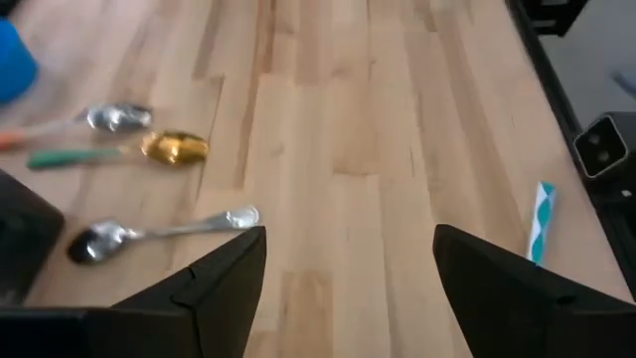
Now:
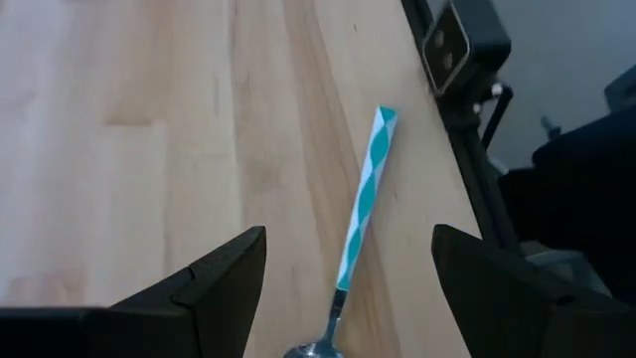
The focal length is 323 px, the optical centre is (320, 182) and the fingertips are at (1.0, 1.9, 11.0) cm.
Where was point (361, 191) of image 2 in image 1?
[531, 245]
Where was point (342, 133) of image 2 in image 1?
[509, 199]
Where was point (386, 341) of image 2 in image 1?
out of view
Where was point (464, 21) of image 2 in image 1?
[623, 132]
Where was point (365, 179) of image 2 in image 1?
[534, 236]
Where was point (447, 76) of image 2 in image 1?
[603, 167]
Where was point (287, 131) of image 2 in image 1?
[467, 194]
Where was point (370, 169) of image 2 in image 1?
[538, 229]
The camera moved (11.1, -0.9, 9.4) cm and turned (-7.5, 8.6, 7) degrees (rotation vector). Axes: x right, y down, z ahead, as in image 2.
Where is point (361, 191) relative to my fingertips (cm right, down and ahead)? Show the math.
Same point in image 1: (531, 245)
Lens distortion: small
With the camera's turn undone = (531, 245) rotated by (7.5, -8.6, -7) degrees = (469, 178)
Disparity in x = 469 - 361 = 108 px
Pixels from centre = 469 - 320 = 149 px
Depth = (focal length × move right - pixels from centre × move ahead) / disparity = (323 × 11.1 - 149 × 9.4) / 108 = (3585.3 - 1400.6) / 108 = 2184.7 / 108 = 20.2 cm
Right of the camera = (x - centre x) × depth / focal length = (361 - 320) × 20.2 / 323 = 2.6 cm
Down from the camera = (y - centre y) × depth / focal length = (191 - 182) × 20.2 / 323 = 0.6 cm
From the fingertips = (right, down, depth) - fingertips = (2.6, 0.6, 20.2) - (1.0, 1.9, 11.0) = (1.6, -1.3, 9.2) cm
Between the fingers? no
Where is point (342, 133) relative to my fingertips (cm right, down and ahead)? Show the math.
Same point in image 1: (509, 199)
Lens distortion: small
With the camera's turn undone = (509, 199) rotated by (7.5, -8.6, -7) degrees = (448, 138)
Disparity in x = 448 - 342 = 106 px
Pixels from centre = 448 - 320 = 128 px
Depth = (focal length × move right - pixels from centre × move ahead) / disparity = (323 × 11.1 - 128 × 9.4) / 106 = (3585.3 - 1203.2) / 106 = 2382.1 / 106 = 22.5 cm
Right of the camera = (x - centre x) × depth / focal length = (342 - 320) × 22.5 / 323 = 1.5 cm
Down from the camera = (y - centre y) × depth / focal length = (133 - 182) × 22.5 / 323 = -3.4 cm
From the fingertips = (right, down, depth) - fingertips = (1.5, -3.4, 22.5) - (1.0, 1.9, 11.0) = (0.5, -5.3, 11.5) cm
Between the fingers? no
